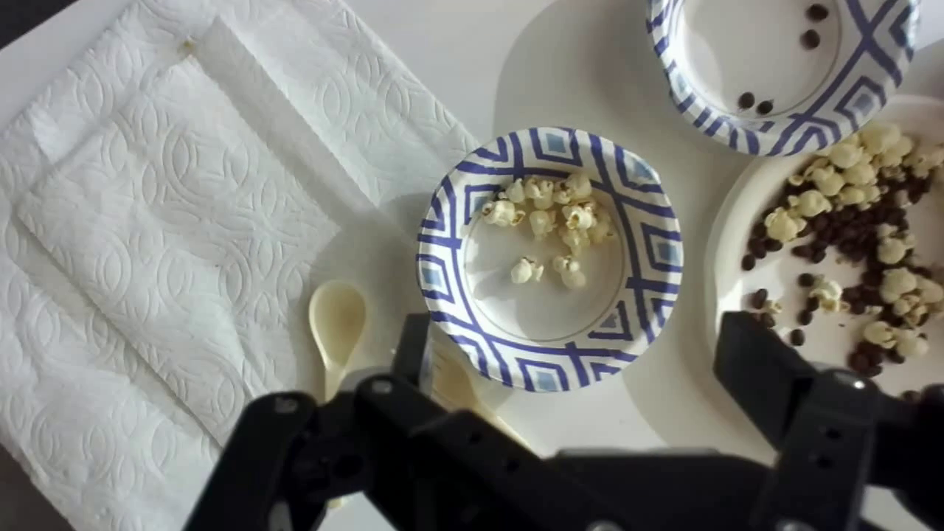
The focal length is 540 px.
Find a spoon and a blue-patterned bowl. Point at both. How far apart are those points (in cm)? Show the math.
Spoon: at (339, 307), depth ~ 34.0 cm
Blue-patterned bowl: at (549, 336), depth ~ 33.7 cm
Gap across the image ~ 13.3 cm
Depth gap = 34.0 - 33.7 = 0.3 cm
Total distance = sqrt(gap across the image**2 + depth gap**2) = sqrt(13.3**2 + 0.3**2) = 13.3 cm
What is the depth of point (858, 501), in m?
0.075
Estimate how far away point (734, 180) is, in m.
0.336
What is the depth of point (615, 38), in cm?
33.6
